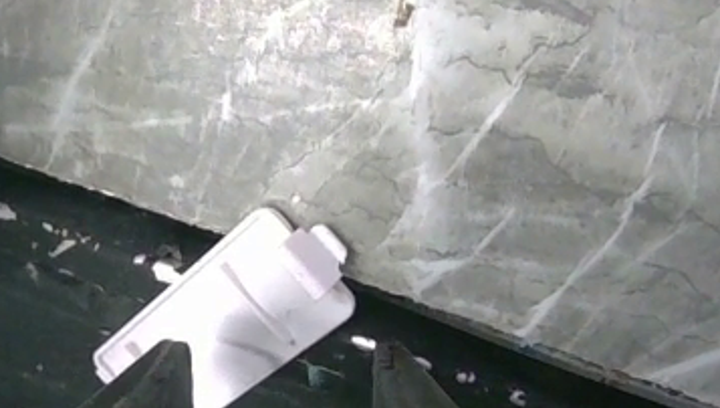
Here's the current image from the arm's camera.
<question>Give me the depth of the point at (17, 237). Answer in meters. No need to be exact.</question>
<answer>Depth: 0.17 meters.</answer>
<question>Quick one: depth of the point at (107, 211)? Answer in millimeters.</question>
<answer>About 162 millimeters from the camera.</answer>
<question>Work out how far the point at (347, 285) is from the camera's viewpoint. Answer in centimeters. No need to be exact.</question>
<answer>Close to 15 centimeters.</answer>
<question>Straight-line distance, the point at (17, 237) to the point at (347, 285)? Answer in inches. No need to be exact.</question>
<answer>I get 3 inches.</answer>
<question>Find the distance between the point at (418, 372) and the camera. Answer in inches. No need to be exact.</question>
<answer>5 inches, roughly.</answer>
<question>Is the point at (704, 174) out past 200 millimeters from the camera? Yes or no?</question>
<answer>No</answer>
